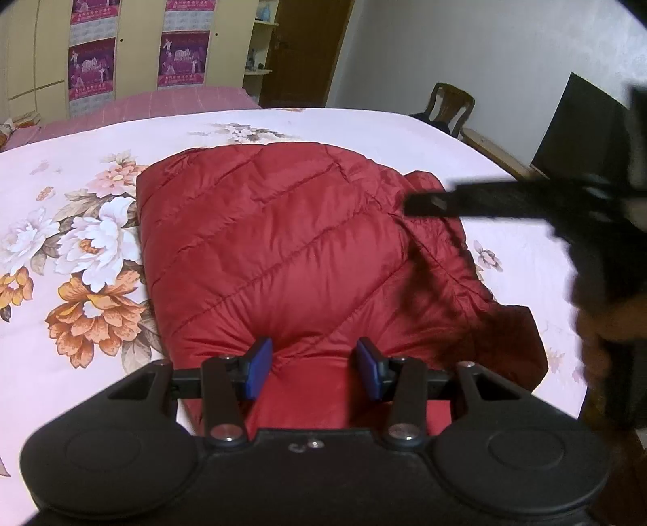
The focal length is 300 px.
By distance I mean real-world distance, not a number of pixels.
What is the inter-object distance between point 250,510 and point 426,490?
32mm

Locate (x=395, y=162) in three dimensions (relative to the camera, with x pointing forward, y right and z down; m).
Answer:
(0.521, 0.143, -0.210)

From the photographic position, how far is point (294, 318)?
155 mm

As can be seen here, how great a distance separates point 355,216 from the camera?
0.188m

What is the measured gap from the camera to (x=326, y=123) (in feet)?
2.022

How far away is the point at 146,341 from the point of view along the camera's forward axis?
0.188m

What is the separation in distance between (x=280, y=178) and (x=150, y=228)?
0.337 ft

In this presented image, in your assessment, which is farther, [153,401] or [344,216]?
[344,216]

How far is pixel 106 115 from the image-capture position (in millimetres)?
1121

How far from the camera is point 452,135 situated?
2023 mm

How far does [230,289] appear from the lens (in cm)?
15.8

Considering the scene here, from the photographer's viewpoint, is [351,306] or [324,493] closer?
[324,493]

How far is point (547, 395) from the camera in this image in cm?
21.2

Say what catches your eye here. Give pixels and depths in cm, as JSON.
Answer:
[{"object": "red jacket", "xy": [283, 251], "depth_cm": 16.8}]

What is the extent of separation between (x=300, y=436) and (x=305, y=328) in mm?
97

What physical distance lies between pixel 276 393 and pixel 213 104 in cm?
166.7

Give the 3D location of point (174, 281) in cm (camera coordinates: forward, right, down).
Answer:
(16.5, -8.6, 0.3)

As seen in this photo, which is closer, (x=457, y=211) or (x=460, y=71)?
(x=457, y=211)
